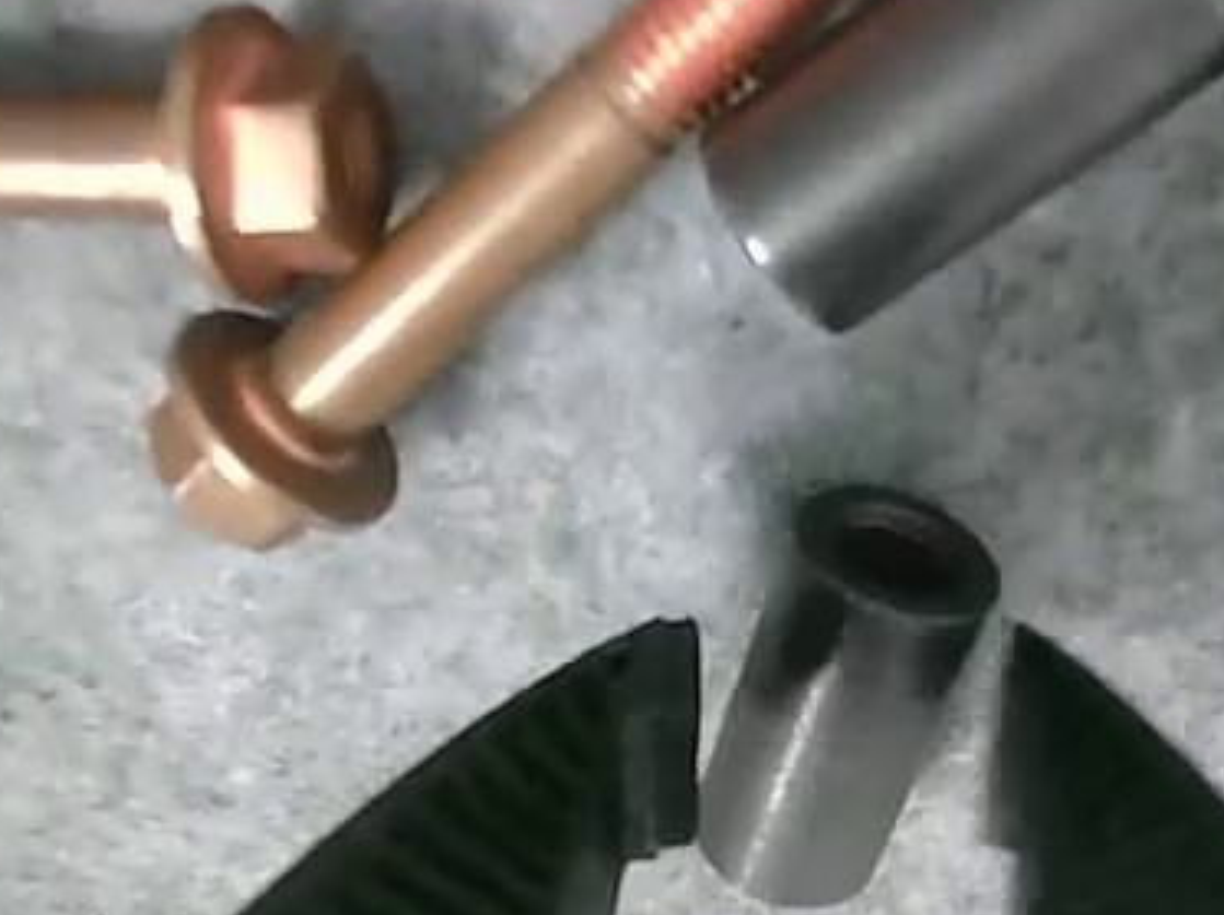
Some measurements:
In reality, the short black sleeve is 17 mm wide.
Based on the photo, the length of the short black sleeve is estimated at 36 mm.
